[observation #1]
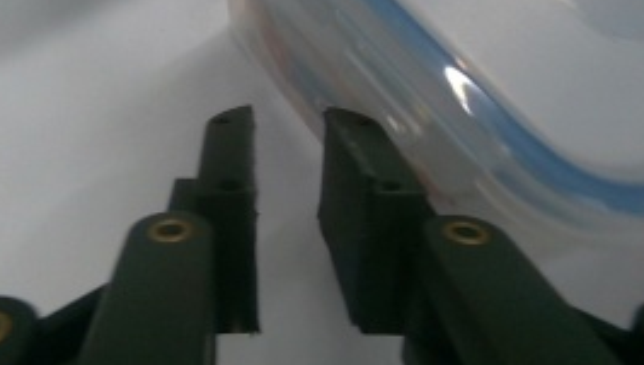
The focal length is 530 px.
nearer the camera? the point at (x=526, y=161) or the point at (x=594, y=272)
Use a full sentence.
Of the point at (x=526, y=161) and the point at (x=594, y=272), the camera is closer to the point at (x=526, y=161).
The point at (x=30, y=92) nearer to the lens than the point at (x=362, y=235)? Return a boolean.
false
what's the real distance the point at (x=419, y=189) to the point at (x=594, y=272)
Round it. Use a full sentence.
A string stretched from the point at (x=419, y=189) to the point at (x=594, y=272) would measure 3 inches.
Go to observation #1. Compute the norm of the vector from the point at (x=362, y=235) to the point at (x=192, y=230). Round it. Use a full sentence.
distance from the point at (x=362, y=235) to the point at (x=192, y=230) is roughly 1 inch
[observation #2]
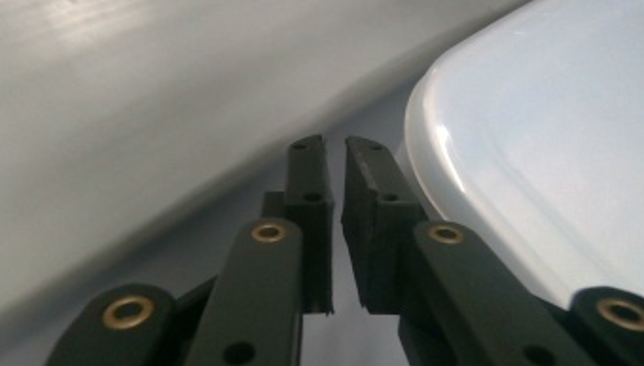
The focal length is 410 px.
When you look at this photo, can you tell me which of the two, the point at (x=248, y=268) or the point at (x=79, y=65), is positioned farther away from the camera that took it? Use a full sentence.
Out of the point at (x=248, y=268) and the point at (x=79, y=65), the one further from the camera is the point at (x=79, y=65).
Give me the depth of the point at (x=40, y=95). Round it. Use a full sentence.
From the viewpoint of this photo, the point at (x=40, y=95) is 5 inches away.
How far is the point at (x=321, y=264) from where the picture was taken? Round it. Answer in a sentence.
The distance between the camera and the point at (x=321, y=264) comes out to 3 inches.
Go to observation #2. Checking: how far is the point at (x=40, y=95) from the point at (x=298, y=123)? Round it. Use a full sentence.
In the real scene, the point at (x=40, y=95) and the point at (x=298, y=123) are separated by 3 inches, point to point.
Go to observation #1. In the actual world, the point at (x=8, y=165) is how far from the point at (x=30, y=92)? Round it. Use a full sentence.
Measured in 3D, the distance from the point at (x=8, y=165) to the point at (x=30, y=92) is 1 inch.
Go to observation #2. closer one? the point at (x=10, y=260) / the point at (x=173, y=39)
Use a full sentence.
From the camera's viewpoint, the closer of the point at (x=10, y=260) and the point at (x=173, y=39) is the point at (x=10, y=260).
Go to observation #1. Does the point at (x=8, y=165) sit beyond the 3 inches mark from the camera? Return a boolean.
true
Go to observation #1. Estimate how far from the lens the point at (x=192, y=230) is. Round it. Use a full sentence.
Along the camera's viewing axis, the point at (x=192, y=230) is 3 inches out.
